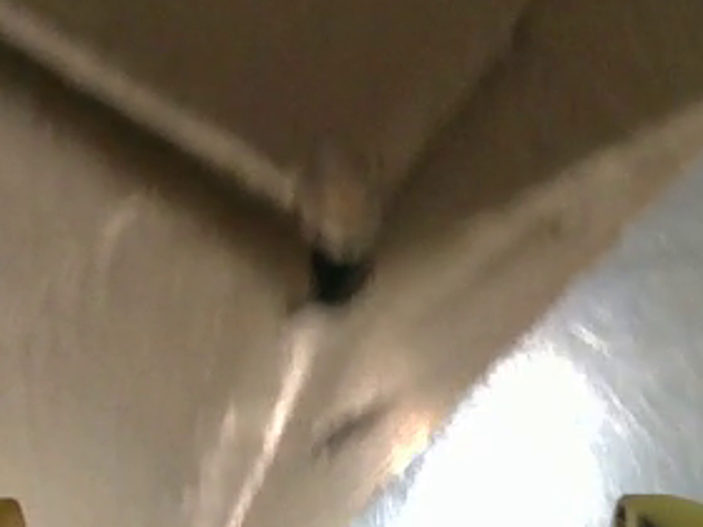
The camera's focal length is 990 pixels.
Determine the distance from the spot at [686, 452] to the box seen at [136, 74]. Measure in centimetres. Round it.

approx. 10 cm

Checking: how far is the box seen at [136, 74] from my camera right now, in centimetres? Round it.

approx. 6 cm

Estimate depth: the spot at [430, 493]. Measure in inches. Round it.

approx. 7 in

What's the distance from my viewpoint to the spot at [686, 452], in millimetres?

approx. 132 mm

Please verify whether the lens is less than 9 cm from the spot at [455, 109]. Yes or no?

yes

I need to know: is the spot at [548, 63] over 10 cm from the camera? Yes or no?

no

